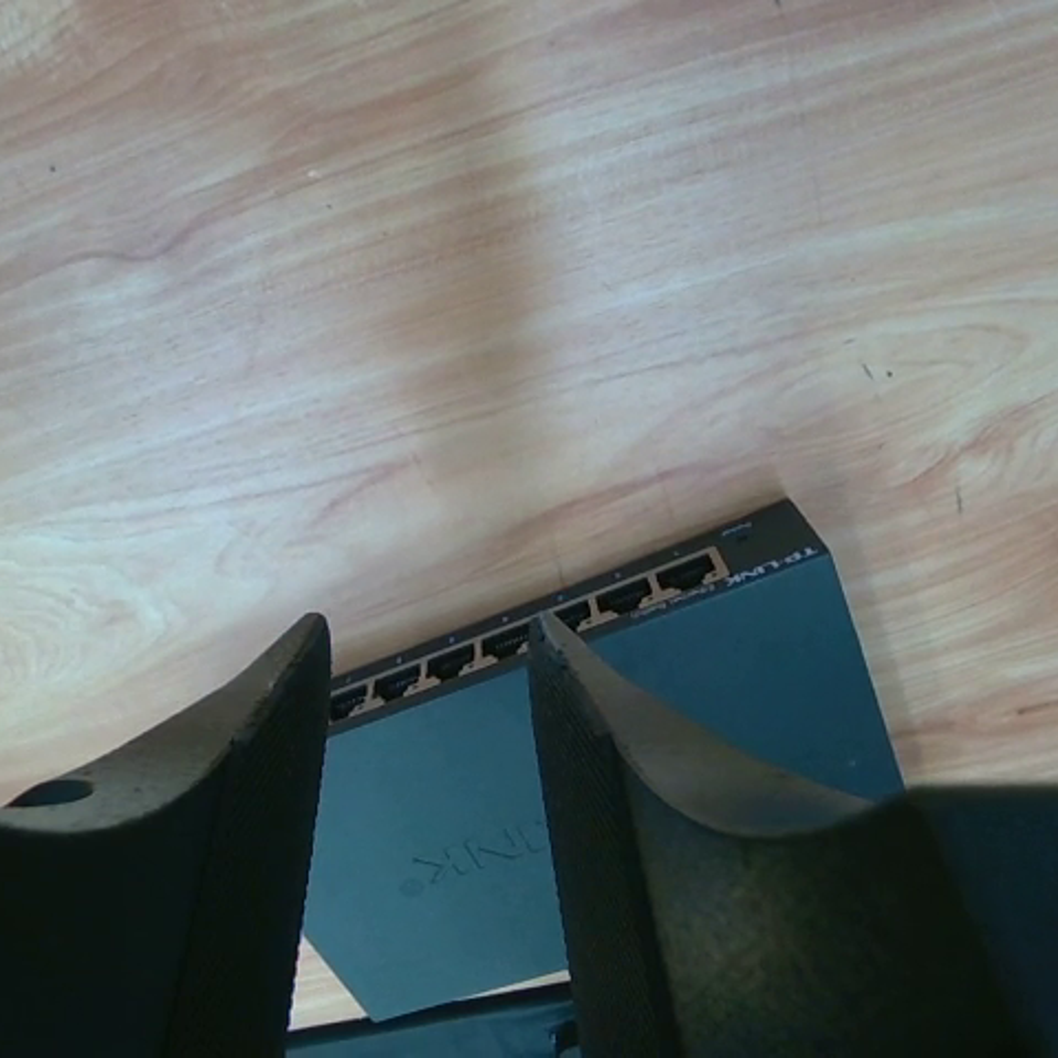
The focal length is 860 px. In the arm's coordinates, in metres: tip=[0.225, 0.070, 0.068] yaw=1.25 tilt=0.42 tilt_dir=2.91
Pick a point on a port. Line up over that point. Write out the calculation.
Port: at (441, 666)
Spot straight below the gripper: (440, 507)
Offset right in the image ≈ 0.001 m
Offset up in the image ≈ -0.039 m
Image right, in the arm's axes = (cos(yaw), sin(yaw)) = (cos(1.25), sin(1.25)) = (0.315, 0.949)
Image up, in the arm's axes = (-sin(yaw), cos(yaw)) = (-0.949, 0.315)
Move = offset right × image right + offset up × image up = 0.001 × (0.315, 0.949) + (-0.039) × (-0.949, 0.315) = (0.037, -0.011) m
Goal = tip + move = (0.225, 0.070) + (0.037, -0.011) = (0.262, 0.059) m
Distance to move = √(0.037² + (-0.011)²) = 0.039 m
Lined up before moving (within 0.02 m)? 0.039 ≥ 0.02, so no
